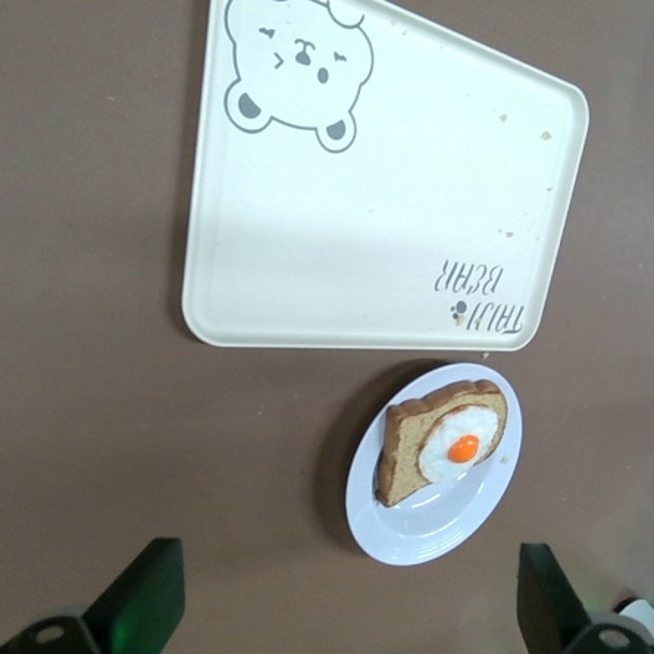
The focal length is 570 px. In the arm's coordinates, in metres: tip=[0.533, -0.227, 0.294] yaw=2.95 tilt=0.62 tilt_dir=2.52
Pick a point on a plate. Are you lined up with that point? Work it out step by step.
Plate: at (410, 532)
Going straight down, the gripper lands at: (141, 334)
Offset right in the image ~ 0.221 m
Offset up in the image ~ -0.248 m
Image right, in the arm's axes = (cos(yaw), sin(yaw)) = (cos(2.95), sin(2.95)) = (-0.982, 0.190)
Image up, in the arm's axes = (-sin(yaw), cos(yaw)) = (-0.190, -0.982)
Move = offset right * image right + offset up * image up = 0.221 * (-0.982, 0.190) + (-0.248) * (-0.190, -0.982) = (-0.170, 0.286) m
Goal = tip + move = (0.533, -0.227) + (-0.170, 0.286) = (0.363, 0.059) m
Distance to move = sqrt((-0.170)**2 + 0.286**2) = 0.333 m
Lined up (within 0.02 m)? 0.333 >= 0.02, so no
